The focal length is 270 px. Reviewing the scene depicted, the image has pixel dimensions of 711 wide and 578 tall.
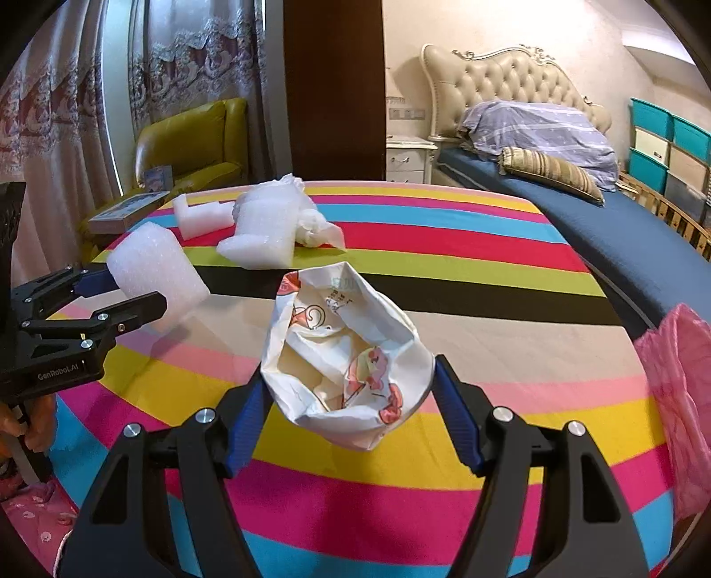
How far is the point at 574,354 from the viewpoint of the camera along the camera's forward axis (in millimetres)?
161

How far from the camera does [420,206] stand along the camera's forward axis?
37.6cm

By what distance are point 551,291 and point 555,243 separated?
127mm

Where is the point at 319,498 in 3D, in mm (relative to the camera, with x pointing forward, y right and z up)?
(106, -17, -101)

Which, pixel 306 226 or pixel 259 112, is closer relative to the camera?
pixel 306 226

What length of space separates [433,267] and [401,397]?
0.190 m

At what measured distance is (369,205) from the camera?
0.384 m

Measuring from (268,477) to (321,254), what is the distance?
0.215m

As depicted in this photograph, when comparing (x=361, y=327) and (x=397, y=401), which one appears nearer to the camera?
(x=397, y=401)

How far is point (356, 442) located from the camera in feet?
0.279

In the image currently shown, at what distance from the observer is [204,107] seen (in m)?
1.169

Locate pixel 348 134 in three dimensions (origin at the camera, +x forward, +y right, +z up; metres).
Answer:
(0.671, -0.019, 0.436)

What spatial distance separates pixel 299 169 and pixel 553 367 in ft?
2.509

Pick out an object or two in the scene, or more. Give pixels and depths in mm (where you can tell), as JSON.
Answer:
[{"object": "dark door panel", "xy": [333, 89], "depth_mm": 586}, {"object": "crumpled white paper bag", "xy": [345, 360], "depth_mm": 102}, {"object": "white plastic bag", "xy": [318, 227], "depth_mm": 268}, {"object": "pink bin liner", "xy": [680, 378]}]

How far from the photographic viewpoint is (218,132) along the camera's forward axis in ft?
4.044

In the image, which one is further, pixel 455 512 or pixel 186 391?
pixel 186 391

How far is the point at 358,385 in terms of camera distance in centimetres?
9.4

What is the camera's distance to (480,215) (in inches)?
13.96
